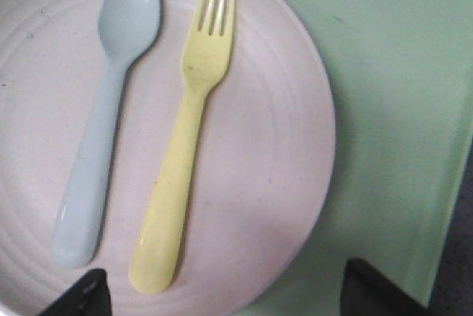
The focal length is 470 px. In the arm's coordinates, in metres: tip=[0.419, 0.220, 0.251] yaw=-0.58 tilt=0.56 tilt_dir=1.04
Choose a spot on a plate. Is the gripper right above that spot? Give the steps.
Plate: pixel (256, 173)
Where the gripper would land: (241, 285)
Error right in the image ≈ 0.009 m
Error up in the image ≈ 0.057 m
Image right, in the arm's axes = (cos(yaw), sin(yaw)) = (cos(-0.58), sin(-0.58)) = (0.836, -0.548)
Image up, in the arm's axes = (-sin(yaw), cos(yaw)) = (0.548, 0.836)
Move = error right × image right + error up × image up = 0.009 × (0.836, -0.548) + 0.057 × (0.548, 0.836) = (0.039, 0.043) m
Goal = tip + move = (0.419, 0.220) + (0.039, 0.043) = (0.458, 0.263) m
Length of the move = √(0.039² + 0.043²) = 0.058 m
Lined up (within 0.02 m)? 0.058 ≥ 0.02, so no
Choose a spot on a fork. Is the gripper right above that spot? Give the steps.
Fork: pixel (184, 158)
Where the gripper would land: (241, 285)
Error right in the image ≈ -0.028 m
Error up in the image ≈ 0.065 m
Image right, in the arm's axes = (cos(yaw), sin(yaw)) = (cos(-0.58), sin(-0.58)) = (0.836, -0.548)
Image up, in the arm's axes = (-sin(yaw), cos(yaw)) = (0.548, 0.836)
Move = error right × image right + error up × image up = -0.028 × (0.836, -0.548) + 0.065 × (0.548, 0.836) = (0.012, 0.070) m
Goal = tip + move = (0.419, 0.220) + (0.012, 0.070) = (0.431, 0.290) m
Length of the move = √(0.012² + 0.070²) = 0.071 m
Lined up (within 0.02 m)? 0.071 ≥ 0.02, so no
